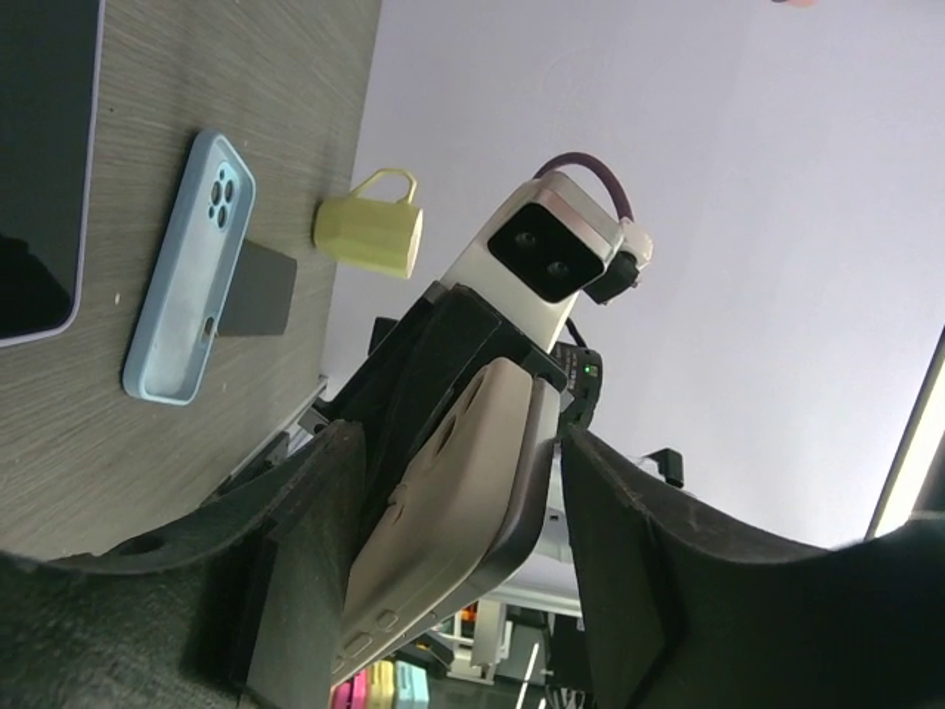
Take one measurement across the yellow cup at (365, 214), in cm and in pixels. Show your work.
Real size ≈ 11.2 cm
Opposite edges: (323, 204), (421, 228)
Apparent size = √((421 − 323)² + (228 − 204)²) = 101 px
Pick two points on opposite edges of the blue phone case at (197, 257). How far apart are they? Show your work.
Real size ≈ 16.7 cm
Opposite edges: (154, 401), (231, 145)
Apparent size = √((231 − 154)² + (401 − 145)²) = 267 px
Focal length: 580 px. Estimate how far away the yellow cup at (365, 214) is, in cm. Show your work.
Distance from the camera = focal length × real size / apparent size = 580 × 11.2 / 101 = 64.3 cm
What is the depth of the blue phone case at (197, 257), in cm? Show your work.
Distance from the camera = focal length × real size / apparent size = 580 × 16.7 / 267 = 36.3 cm
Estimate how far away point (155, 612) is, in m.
0.049
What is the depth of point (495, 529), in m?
0.119
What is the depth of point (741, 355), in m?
0.865
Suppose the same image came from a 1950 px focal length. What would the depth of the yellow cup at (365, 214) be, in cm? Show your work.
Distance from the camera = focal length × real size / apparent size = 1950 × 11.2 / 101 = 216.2 cm
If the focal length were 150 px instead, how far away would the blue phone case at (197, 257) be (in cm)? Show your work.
Distance from the camera = focal length × real size / apparent size = 150 × 16.7 / 267 = 9.4 cm
